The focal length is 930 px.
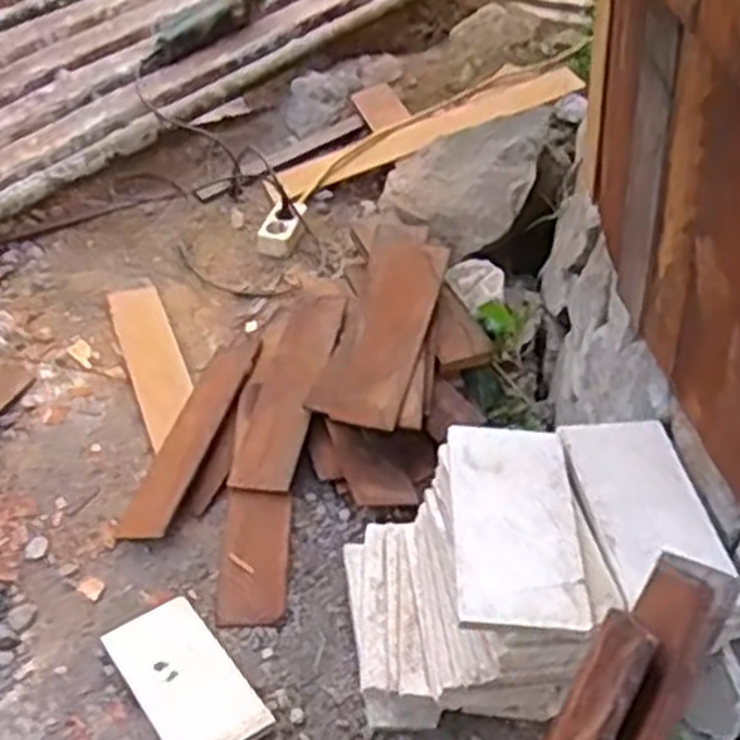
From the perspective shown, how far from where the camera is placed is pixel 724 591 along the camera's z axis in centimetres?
27.7

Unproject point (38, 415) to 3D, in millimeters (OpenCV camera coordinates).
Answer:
(-455, 62, 1232)

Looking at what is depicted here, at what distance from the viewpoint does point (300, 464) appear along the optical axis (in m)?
1.138

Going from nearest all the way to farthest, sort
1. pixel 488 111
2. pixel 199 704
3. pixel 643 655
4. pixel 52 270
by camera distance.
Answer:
pixel 643 655
pixel 199 704
pixel 52 270
pixel 488 111

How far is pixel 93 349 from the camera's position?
132.6 cm

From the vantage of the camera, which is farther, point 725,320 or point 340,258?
point 340,258

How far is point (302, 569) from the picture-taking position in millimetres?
1049

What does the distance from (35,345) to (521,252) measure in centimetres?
77.3

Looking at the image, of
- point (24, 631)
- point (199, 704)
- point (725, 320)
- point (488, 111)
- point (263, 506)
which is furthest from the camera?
point (488, 111)

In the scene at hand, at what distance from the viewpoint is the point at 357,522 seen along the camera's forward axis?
3.593 feet

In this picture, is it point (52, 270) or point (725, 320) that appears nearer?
point (725, 320)

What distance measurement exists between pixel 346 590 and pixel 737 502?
0.419 m

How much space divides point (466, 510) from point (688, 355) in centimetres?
24.0

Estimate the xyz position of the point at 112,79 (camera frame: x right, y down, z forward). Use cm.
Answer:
(-48.1, -54.1, 170.4)

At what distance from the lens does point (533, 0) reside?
83.02 inches

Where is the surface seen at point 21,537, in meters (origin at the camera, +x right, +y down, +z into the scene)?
(-0.420, 0.203, 1.079)

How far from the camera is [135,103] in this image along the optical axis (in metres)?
1.678

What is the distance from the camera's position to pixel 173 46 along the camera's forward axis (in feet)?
5.711

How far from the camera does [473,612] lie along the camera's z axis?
713 millimetres

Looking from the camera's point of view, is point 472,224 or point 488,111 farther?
point 488,111

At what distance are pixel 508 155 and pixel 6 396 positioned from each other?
2.826 ft

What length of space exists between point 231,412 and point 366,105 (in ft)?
2.942

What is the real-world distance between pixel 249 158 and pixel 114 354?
1.682 feet
